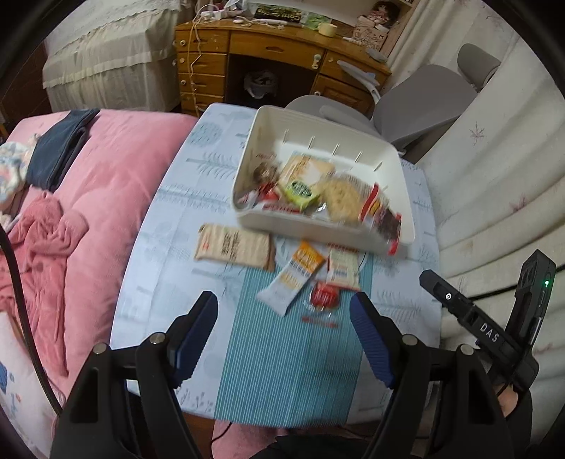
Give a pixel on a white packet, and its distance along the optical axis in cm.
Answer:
[340,268], 35.9 cm

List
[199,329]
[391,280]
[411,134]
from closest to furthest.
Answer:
[199,329] < [391,280] < [411,134]

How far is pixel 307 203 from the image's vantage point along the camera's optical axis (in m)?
0.350

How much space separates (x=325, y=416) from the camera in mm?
279

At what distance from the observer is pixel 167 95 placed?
107.2 cm

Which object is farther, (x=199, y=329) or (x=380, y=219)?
(x=380, y=219)

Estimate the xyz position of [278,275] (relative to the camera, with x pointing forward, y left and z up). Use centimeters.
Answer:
(33.7, 0.5, -5.6)

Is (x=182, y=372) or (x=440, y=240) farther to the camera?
(x=440, y=240)

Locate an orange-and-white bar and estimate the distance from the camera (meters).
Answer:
[293,279], 0.340 meters

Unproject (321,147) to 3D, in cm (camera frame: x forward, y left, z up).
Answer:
(46.7, -9.3, 21.2)

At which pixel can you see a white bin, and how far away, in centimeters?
(319, 231), 33.6 centimeters

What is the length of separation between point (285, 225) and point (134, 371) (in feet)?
0.938

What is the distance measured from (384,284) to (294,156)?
319 millimetres

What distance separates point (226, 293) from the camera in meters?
0.329

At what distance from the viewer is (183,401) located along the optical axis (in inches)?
9.76

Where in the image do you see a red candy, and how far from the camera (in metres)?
(323, 295), 0.329 metres

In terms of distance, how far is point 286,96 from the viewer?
1461 mm

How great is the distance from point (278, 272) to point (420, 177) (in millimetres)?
522

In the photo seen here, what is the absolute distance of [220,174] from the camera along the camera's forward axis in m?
0.404

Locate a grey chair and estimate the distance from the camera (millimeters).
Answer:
(423, 102), 526 millimeters

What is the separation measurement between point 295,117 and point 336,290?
1.130 feet

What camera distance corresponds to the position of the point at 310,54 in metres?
0.783

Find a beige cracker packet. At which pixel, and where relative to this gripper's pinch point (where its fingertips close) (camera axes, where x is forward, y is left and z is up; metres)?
(232, 247), offset (0.214, 0.078, 0.022)
